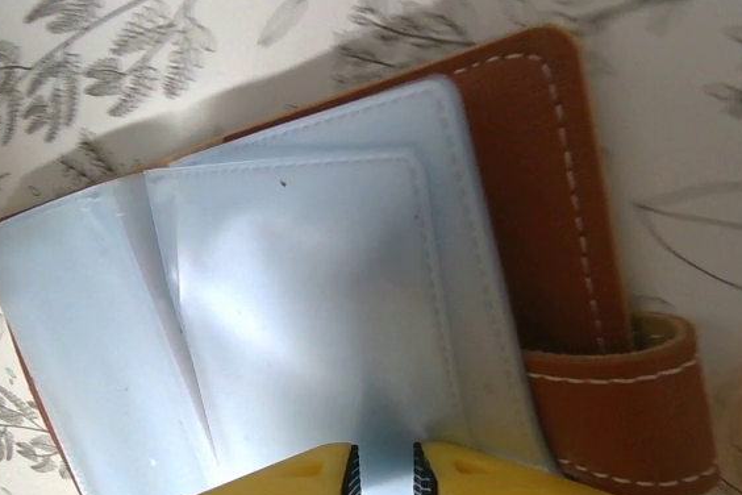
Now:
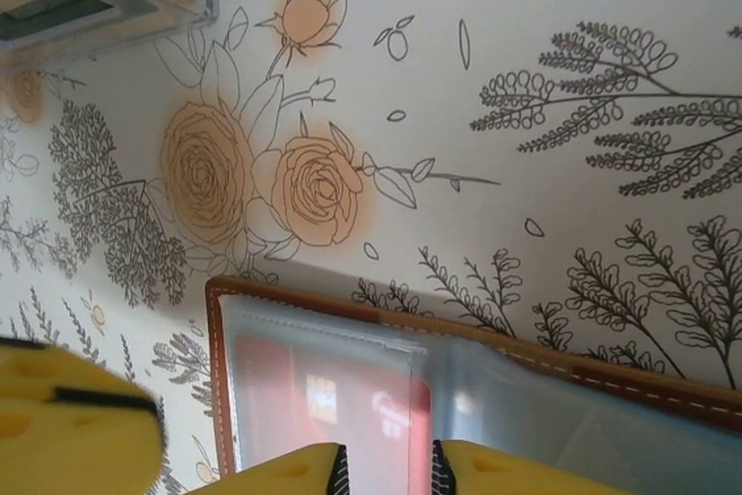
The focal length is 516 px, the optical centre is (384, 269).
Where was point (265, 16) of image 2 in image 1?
out of view
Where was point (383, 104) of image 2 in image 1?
out of view
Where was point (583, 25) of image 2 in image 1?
out of view
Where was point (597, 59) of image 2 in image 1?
out of view
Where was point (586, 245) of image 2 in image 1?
[55, 186]
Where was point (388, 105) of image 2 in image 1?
out of view
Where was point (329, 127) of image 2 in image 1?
out of view
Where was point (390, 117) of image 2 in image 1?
out of view
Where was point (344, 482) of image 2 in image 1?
on the gripper
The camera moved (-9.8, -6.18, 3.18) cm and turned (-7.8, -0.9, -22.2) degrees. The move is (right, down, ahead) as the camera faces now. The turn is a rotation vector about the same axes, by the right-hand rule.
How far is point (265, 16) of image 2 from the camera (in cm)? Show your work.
Match in image 1: out of view, so can't triangulate
Depth ~ 11.9 cm
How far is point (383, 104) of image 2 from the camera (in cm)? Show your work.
Match in image 1: out of view, so can't triangulate
Depth ~ 10.6 cm
